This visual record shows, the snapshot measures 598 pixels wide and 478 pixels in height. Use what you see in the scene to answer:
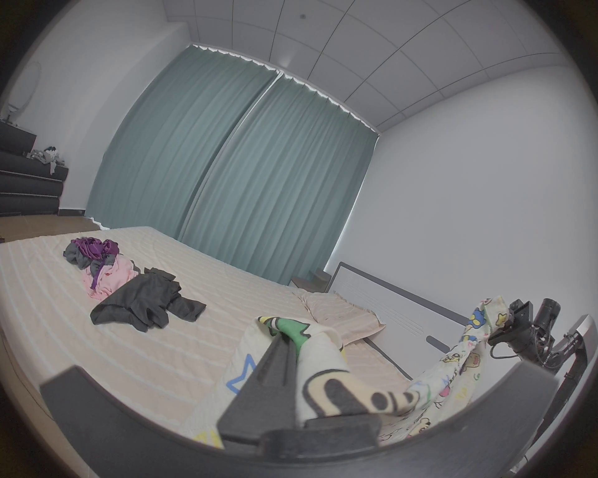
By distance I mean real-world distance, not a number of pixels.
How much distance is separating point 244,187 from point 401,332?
74.81 inches

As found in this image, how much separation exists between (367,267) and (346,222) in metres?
0.84

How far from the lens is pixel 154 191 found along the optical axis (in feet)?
4.62

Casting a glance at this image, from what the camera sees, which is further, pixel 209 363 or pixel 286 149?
pixel 286 149

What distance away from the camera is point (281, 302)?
1.14 metres

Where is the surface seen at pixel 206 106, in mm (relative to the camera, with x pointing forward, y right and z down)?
(1427, -1092, -1583)

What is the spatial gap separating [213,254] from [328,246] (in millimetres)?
1392

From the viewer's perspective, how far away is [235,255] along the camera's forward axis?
5.709 feet

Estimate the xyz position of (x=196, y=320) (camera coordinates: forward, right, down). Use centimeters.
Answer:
(53.9, -41.0, 32.7)

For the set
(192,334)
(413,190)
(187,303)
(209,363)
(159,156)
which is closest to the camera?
(209,363)

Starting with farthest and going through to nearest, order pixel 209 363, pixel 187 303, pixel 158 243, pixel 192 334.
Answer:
pixel 158 243, pixel 187 303, pixel 192 334, pixel 209 363

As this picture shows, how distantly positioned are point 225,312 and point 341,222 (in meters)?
1.74

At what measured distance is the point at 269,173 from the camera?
5.725ft

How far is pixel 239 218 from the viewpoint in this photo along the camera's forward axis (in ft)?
5.62

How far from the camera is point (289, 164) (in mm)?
1795

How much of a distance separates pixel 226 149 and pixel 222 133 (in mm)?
212

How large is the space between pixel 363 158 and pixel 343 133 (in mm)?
451

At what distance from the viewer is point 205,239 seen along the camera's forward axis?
162.9cm

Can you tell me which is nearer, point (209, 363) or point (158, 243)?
point (209, 363)

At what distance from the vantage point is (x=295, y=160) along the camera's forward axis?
5.933 ft

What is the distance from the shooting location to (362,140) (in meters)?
2.03

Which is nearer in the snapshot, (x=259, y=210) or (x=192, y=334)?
(x=192, y=334)

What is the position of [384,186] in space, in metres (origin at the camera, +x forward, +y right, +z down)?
(1.608, 0.949, -0.577)
